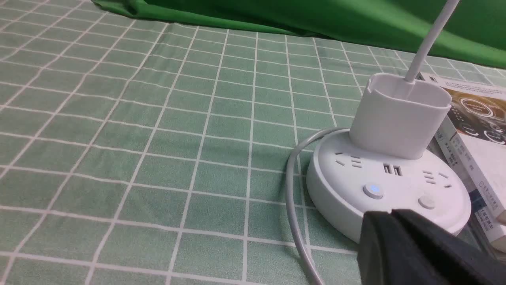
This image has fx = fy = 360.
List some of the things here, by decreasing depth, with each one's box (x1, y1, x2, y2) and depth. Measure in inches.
green cloth: [93, 0, 506, 68]; 25.5 in
white box: [417, 72, 506, 224]; 14.8 in
white plug adapter: [306, 74, 471, 242]; 12.5 in
white round power strip: [306, 130, 471, 242]; 11.5 in
white box: [435, 130, 506, 253]; 11.0 in

